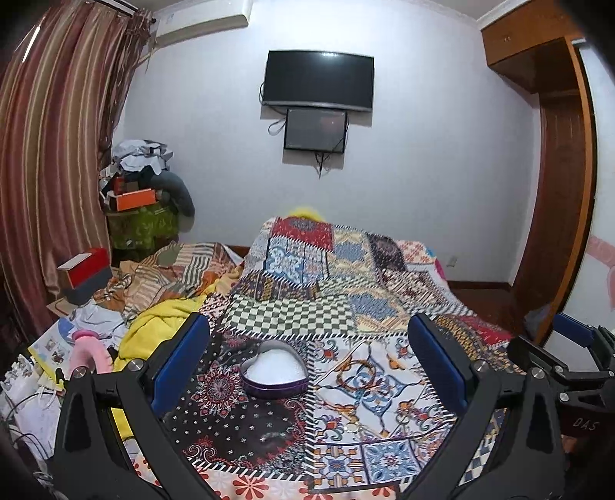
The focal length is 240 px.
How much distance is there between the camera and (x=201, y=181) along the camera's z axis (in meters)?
1.59

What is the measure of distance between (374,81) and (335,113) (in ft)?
1.35

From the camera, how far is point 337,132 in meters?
1.38

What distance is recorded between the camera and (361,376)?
1.099 ft

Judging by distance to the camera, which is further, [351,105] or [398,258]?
[351,105]

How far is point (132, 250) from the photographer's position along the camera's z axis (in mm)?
1328

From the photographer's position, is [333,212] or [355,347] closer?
[355,347]

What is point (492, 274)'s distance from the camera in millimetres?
1748

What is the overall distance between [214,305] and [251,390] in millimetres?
252

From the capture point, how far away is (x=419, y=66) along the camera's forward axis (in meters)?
1.21

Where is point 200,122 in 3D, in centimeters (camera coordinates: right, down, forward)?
(-80.1, -92.4, 143.4)

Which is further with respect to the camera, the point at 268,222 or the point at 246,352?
the point at 268,222

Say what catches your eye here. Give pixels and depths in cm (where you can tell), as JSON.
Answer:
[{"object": "dark television", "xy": [319, 81], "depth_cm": 126.9}, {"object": "small ring", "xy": [352, 428]}, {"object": "purple heart-shaped box", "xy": [274, 374], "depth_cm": 30.5}, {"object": "yellow blanket", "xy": [162, 327], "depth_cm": 42.6}, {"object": "patchwork quilt", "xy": [308, 319], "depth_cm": 43.7}, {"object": "brown beaded bracelet", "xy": [356, 374]}]

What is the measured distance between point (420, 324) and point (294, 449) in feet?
0.78

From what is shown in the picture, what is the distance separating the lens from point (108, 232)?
126.2cm

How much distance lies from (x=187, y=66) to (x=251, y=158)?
3.353ft

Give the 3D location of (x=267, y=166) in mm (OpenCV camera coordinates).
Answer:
(-282, -561, 1547)

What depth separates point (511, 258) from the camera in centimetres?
167.3
